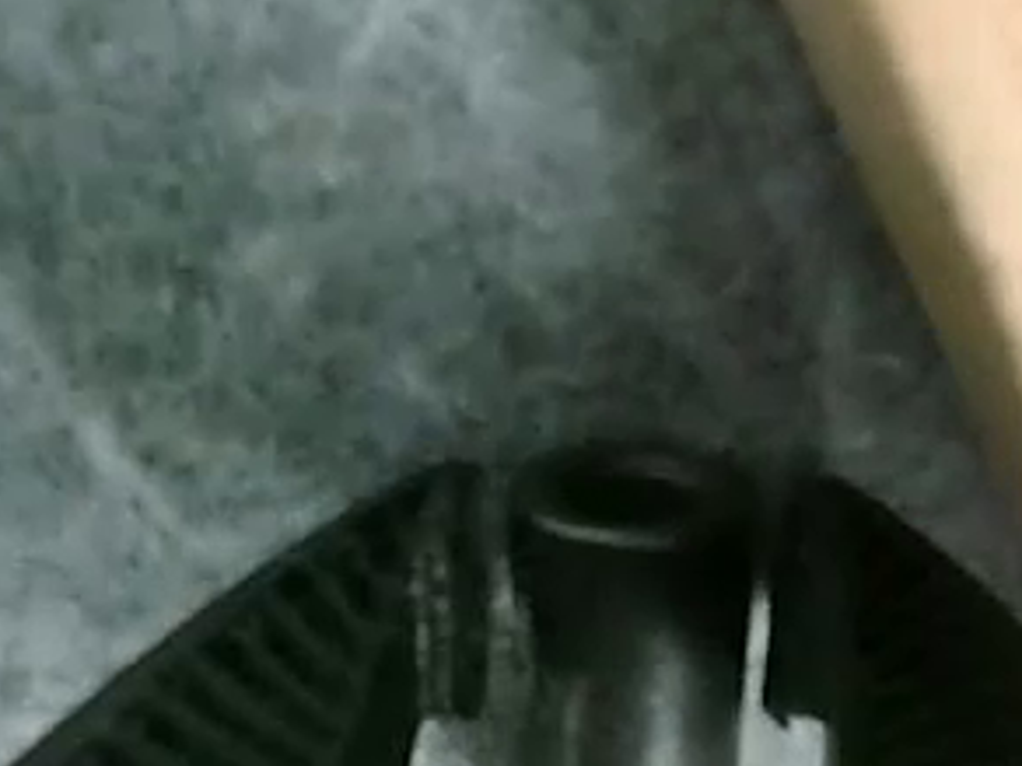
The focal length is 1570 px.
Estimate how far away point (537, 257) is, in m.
0.117
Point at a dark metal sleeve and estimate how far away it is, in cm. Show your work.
Location: (631, 540)
Opposite edges: (527, 707), (737, 714)
Size in pixels = √((737 − 527)² + (714 − 707)²) = 210 px
True size ≈ 1.4 cm
Distance from the camera = focal length × true size / size in pixels = 1570 × 1.4 / 210 = 10.5 cm
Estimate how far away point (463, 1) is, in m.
0.113
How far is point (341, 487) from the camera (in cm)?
12.0
